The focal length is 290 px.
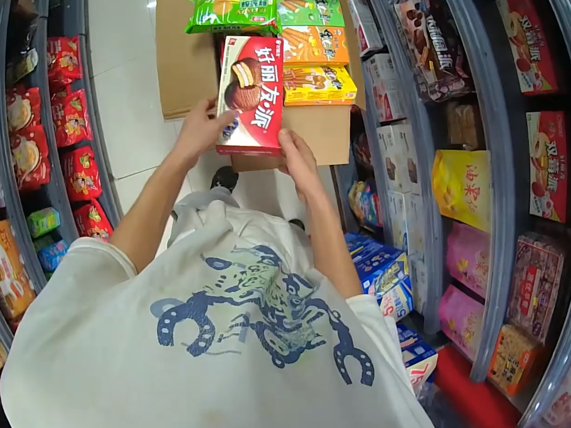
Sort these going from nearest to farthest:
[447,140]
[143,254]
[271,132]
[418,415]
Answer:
[418,415]
[143,254]
[271,132]
[447,140]

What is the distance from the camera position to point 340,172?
4.346ft

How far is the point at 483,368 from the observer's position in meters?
0.585

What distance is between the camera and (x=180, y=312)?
0.224 m

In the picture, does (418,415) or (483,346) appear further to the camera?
(483,346)

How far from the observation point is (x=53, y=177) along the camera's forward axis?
2.728ft

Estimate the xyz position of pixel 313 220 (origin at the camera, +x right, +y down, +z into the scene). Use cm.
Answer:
(4.4, 1.0, 45.9)

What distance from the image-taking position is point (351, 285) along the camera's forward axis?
17.06 inches

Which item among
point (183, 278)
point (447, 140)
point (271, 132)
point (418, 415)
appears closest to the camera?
point (418, 415)

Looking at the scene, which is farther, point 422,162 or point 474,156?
point 422,162

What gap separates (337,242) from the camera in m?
0.446

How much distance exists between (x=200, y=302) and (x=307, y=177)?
0.894 feet

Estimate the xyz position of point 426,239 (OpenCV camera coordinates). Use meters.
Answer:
(0.445, 0.076, 0.823)

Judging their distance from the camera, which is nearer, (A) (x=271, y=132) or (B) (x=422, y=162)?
(A) (x=271, y=132)

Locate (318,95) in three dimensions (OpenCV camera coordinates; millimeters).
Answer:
(73, -256, 581)

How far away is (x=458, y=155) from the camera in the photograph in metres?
0.612

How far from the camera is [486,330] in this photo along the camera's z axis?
56.2 cm

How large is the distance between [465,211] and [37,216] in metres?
1.324

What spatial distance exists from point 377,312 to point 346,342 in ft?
0.436

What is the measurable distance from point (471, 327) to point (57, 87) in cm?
195.0

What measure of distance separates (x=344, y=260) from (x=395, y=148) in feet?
2.031

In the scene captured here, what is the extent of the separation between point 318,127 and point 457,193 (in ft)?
1.284

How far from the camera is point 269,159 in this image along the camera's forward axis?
60.6 centimetres
